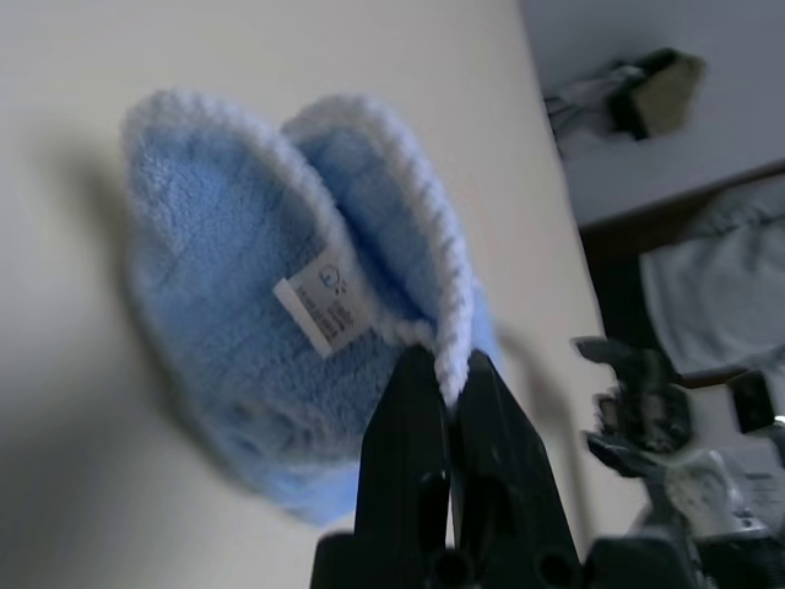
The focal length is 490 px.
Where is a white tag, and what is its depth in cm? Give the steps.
Pixel: (317, 295)
Opposite edges: (301, 269), (350, 342)
Size in pixels = √((350 − 301)² + (342 − 269)²) = 88 px
True size ≈ 2.3 cm
Depth = focal length × true size ÷ size in pixels = 490 × 2.3 ÷ 88 = 12.8 cm
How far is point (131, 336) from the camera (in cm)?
17.4
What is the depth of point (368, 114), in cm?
11.4
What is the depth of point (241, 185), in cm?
12.6
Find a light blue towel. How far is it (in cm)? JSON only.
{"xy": [241, 201], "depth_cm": 12.8}
